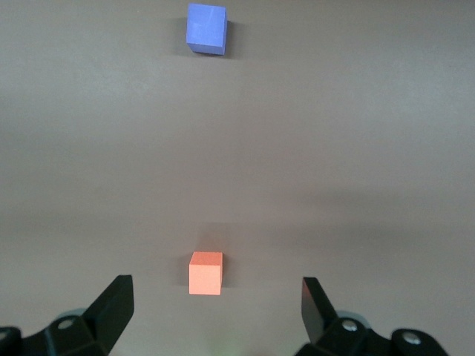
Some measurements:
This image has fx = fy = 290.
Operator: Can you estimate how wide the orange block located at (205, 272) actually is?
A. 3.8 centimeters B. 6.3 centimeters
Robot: B.
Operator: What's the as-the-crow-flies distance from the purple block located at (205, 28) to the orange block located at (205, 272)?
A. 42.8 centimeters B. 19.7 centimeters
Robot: A.
